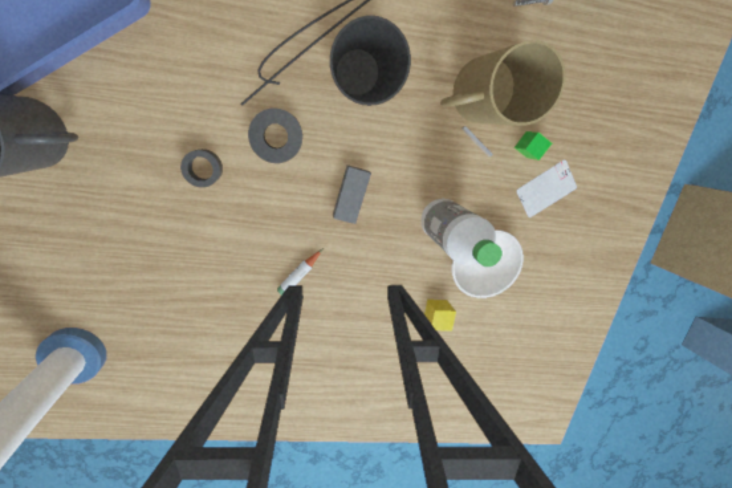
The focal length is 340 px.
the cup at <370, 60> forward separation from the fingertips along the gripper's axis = 39.7 centimeters
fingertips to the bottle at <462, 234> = 33.3 centimeters
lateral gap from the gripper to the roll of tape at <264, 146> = 10.4 centimeters to the left
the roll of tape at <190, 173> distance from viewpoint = 44.9 centimeters
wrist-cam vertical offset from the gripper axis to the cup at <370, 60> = 7.3 centimeters up
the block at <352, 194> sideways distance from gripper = 1.2 centimeters to the right
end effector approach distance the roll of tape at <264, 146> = 35.3 centimeters
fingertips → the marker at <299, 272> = 40.4 centimeters
